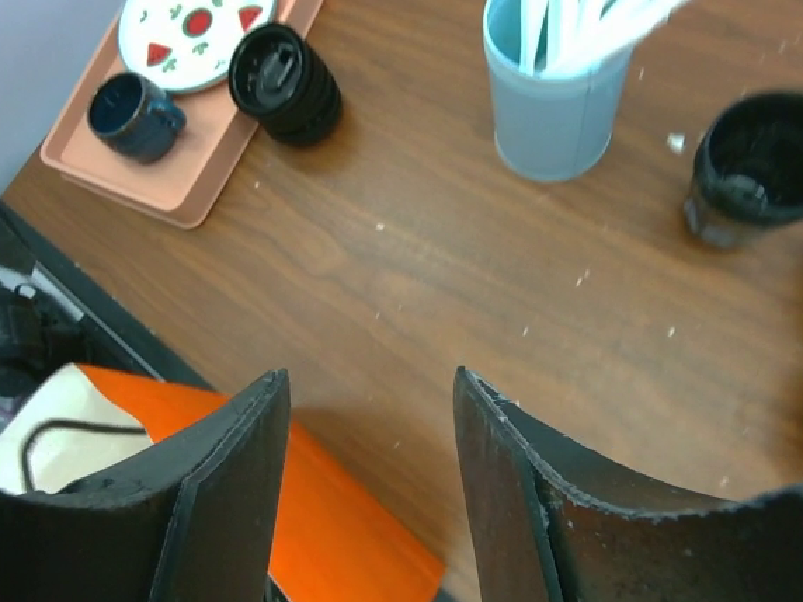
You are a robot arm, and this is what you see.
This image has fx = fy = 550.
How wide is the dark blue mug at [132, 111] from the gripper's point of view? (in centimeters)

9.5 cm

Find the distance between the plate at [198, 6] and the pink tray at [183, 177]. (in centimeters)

21.5 cm

